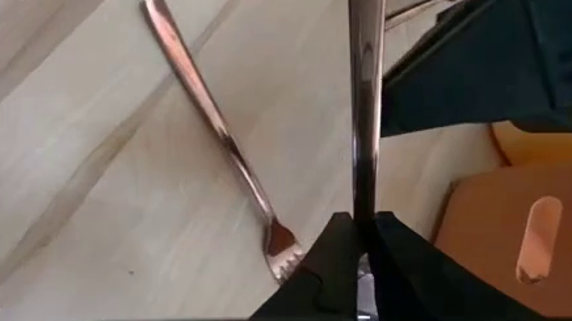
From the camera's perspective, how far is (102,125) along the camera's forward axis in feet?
0.629

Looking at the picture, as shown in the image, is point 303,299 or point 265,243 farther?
point 265,243

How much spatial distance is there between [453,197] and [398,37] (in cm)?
13.4

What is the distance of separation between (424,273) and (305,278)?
0.021m

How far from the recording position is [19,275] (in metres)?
0.172

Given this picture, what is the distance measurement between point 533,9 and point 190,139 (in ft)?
0.539

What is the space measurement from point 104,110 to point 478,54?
0.159 meters

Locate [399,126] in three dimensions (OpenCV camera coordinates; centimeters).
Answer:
(2.8, -0.8, 10.1)

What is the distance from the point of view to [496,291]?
0.065 metres

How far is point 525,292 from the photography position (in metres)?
0.240

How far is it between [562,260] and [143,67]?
0.819 feet

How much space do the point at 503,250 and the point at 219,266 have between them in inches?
7.16

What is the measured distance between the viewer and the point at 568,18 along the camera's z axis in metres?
0.085

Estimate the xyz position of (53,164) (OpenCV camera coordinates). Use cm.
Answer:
(-9.4, 0.2, 18.0)

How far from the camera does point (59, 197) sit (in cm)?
18.1

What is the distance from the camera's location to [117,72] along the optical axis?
0.196 m

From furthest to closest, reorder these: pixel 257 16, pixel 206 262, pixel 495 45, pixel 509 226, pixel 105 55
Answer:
1. pixel 509 226
2. pixel 257 16
3. pixel 206 262
4. pixel 105 55
5. pixel 495 45

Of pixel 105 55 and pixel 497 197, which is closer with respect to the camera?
pixel 105 55

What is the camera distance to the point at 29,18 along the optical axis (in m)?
0.177

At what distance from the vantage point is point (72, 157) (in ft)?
0.604

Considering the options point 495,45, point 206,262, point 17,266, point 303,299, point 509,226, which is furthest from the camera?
point 509,226

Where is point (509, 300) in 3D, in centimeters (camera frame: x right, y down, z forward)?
(3.4, 2.1, 6.2)

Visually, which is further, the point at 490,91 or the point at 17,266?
the point at 17,266
